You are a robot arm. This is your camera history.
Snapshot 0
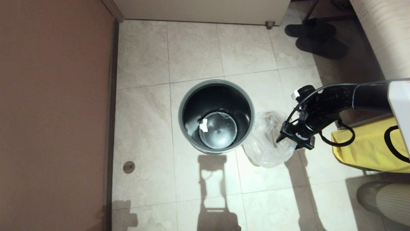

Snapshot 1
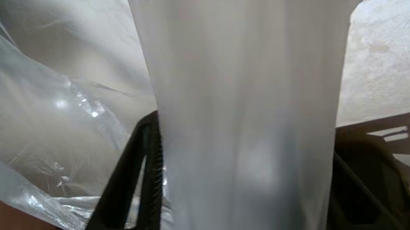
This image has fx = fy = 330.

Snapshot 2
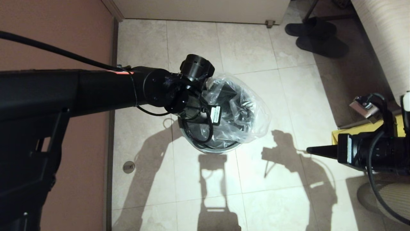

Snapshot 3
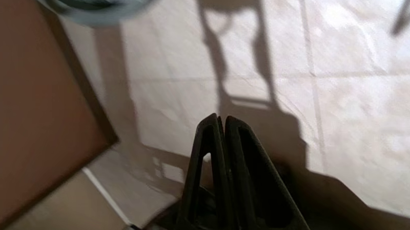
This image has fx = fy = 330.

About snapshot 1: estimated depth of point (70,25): 340 mm.
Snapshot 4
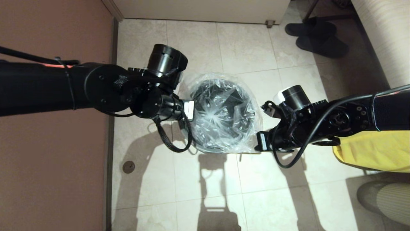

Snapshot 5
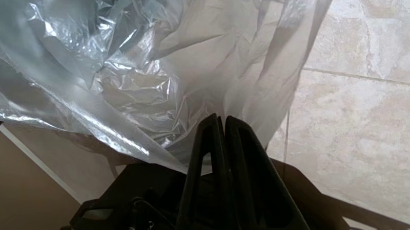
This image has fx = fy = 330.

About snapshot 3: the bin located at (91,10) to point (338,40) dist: 341 mm.
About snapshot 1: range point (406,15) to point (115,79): 325 mm.
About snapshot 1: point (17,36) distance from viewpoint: 346 mm.
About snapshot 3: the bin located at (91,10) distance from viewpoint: 326 mm.
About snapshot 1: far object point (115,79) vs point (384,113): Point (384,113).
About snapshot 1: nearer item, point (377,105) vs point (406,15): Point (406,15).
